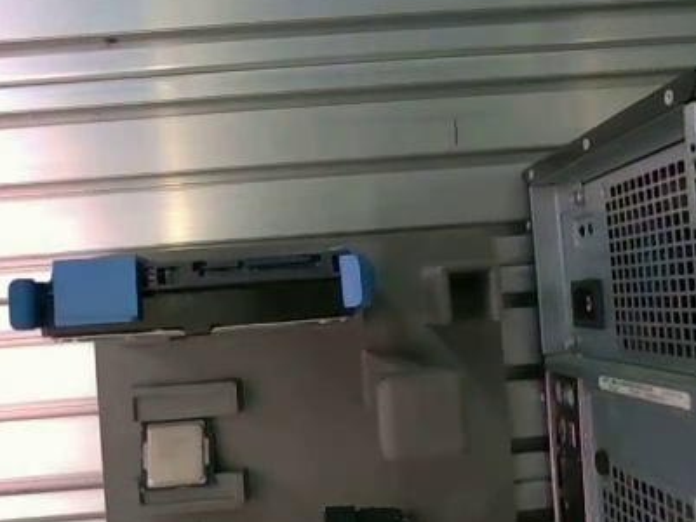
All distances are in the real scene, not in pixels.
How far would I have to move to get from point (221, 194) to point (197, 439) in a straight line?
It comes to 5.2 in.
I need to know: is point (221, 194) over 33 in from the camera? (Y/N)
N
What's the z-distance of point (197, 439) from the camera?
Roughly 13.9 in from the viewpoint.
